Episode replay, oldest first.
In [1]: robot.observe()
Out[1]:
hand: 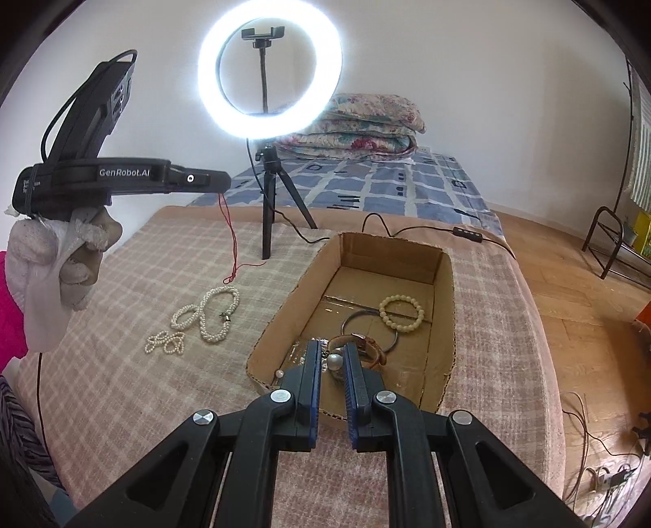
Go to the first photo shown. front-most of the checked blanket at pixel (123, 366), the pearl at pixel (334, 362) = The pearl.
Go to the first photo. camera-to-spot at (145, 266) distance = 442 mm.
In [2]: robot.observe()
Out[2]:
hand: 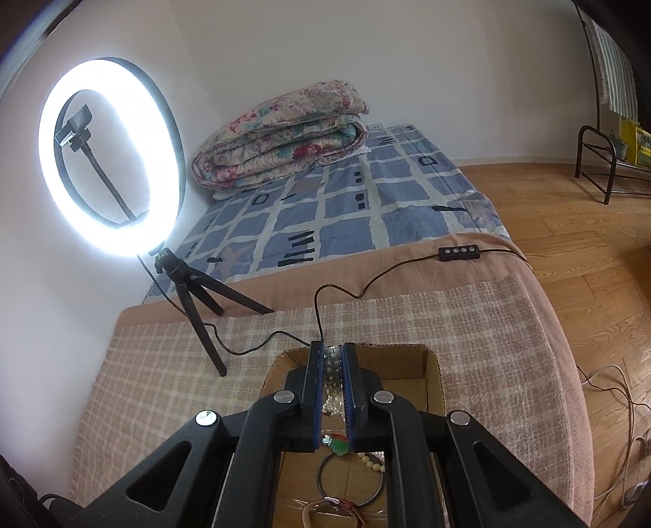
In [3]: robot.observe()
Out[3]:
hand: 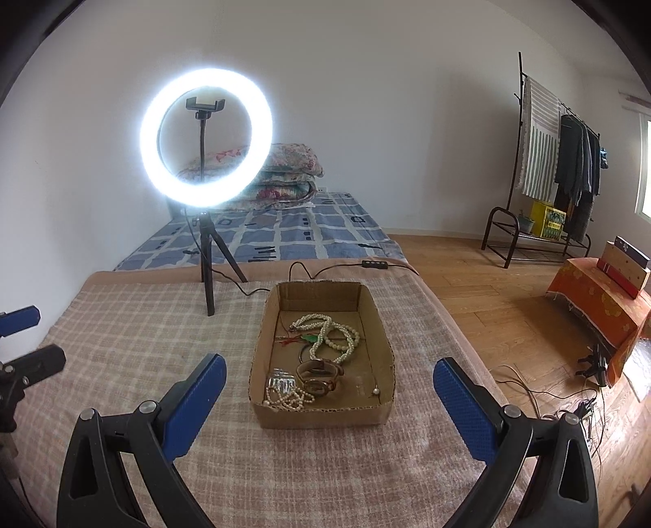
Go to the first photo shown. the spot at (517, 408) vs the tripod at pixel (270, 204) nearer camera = The spot at (517, 408).
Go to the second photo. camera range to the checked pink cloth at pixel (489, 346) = 246 mm.
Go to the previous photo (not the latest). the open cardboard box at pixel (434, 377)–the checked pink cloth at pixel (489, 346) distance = 100 mm.
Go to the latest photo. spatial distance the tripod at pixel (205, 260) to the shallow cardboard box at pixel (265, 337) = 217 mm.
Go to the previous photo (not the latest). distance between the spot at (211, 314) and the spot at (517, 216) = 1157 mm.
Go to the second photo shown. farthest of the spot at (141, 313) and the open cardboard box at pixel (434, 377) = The spot at (141, 313).
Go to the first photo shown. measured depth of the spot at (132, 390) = 233 mm.
